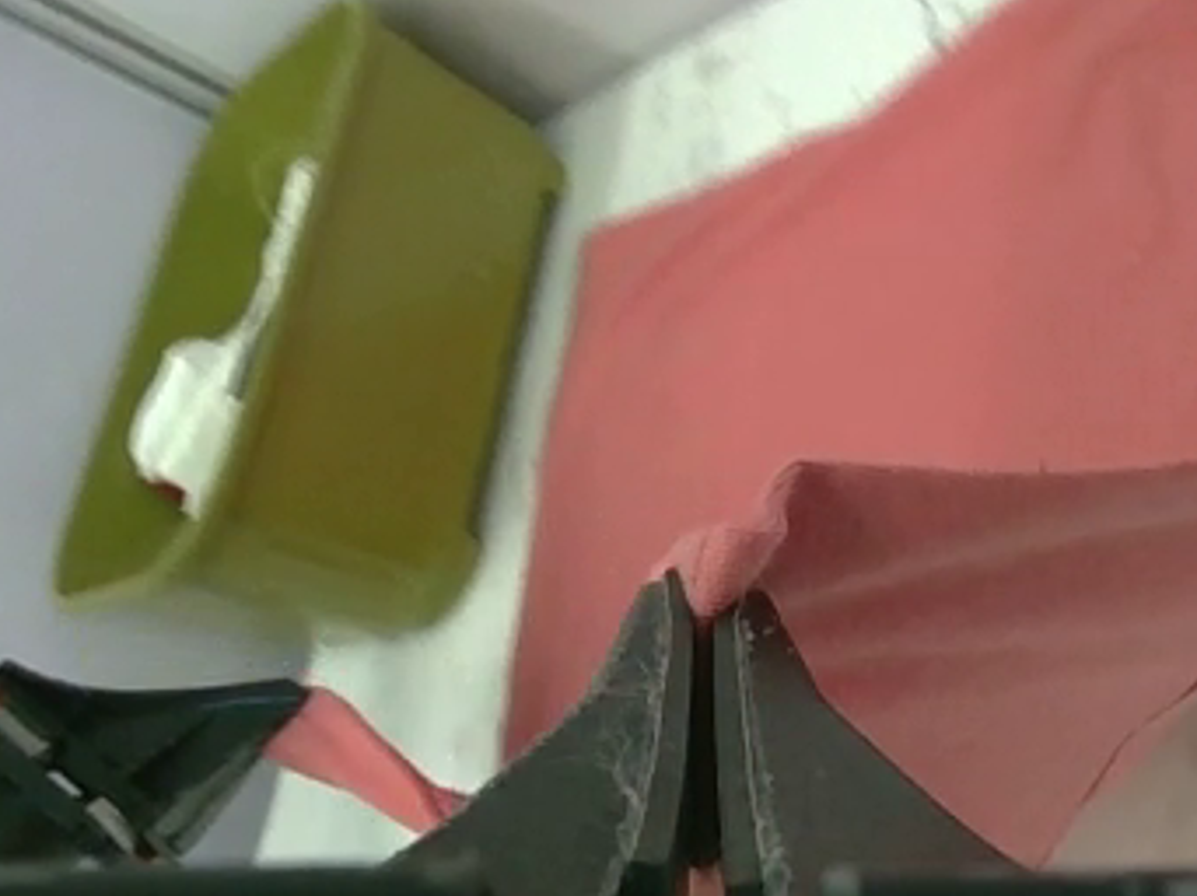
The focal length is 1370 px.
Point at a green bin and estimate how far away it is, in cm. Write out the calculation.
Pixel: (337, 512)
Endpoints: (252, 598), (431, 60)
Size in the image = sqrt((431 - 252)^2 + (598 - 60)^2) = 567 px
Real size ≈ 32.8 cm
Depth = focal length * real size / size in the image = 1370 * 32.8 / 567 = 79.3 cm
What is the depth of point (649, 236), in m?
0.78
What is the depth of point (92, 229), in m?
0.93
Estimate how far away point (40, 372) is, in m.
0.89
